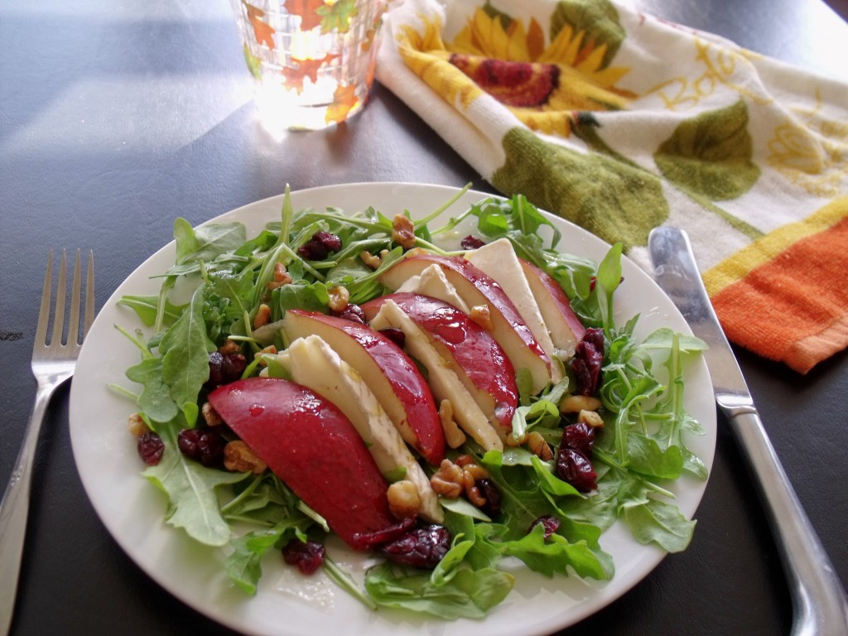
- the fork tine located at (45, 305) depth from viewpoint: 47.0cm
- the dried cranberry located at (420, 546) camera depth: 37.8cm
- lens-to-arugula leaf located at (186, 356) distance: 42.0cm
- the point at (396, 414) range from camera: 42.0cm
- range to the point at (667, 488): 40.3cm
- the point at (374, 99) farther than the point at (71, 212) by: 10.8cm
